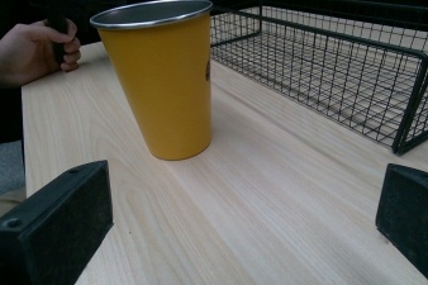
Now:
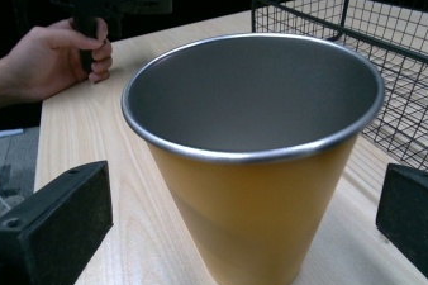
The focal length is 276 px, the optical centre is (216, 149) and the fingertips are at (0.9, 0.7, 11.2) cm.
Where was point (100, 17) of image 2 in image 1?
[70, 17]
